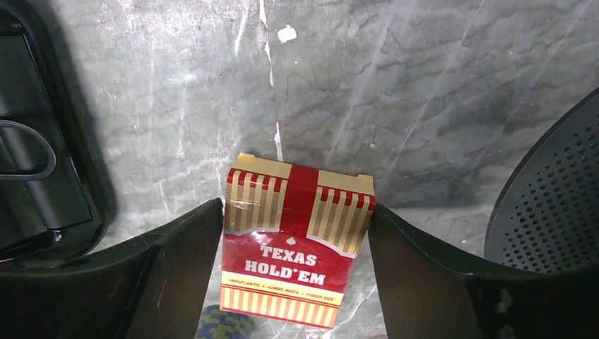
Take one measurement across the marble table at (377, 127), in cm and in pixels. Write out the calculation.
True size: about 21.2 cm
Edges: (83, 127), (548, 127)
Size in pixels = 548 - 83 = 465 px
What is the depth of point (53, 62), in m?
0.127
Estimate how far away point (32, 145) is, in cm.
13.1
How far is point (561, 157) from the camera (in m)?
0.132
